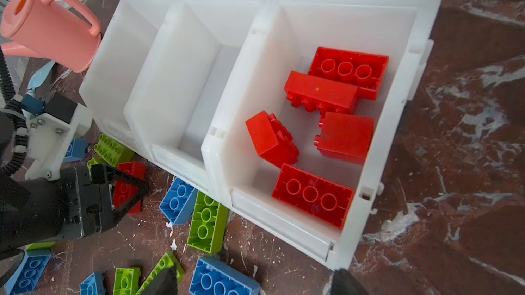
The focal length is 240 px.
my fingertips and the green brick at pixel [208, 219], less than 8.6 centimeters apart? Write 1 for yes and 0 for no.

0

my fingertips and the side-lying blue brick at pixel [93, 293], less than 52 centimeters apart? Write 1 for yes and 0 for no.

1

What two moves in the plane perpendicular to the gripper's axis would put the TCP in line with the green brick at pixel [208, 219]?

4.1 centimeters left and 9.1 centimeters down

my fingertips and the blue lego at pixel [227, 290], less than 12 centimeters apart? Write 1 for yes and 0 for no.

0

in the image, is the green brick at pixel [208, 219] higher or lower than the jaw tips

higher

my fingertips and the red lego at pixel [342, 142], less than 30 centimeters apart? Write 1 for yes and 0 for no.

1

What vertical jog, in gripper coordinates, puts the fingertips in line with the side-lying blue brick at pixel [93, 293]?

21.6 centimeters down

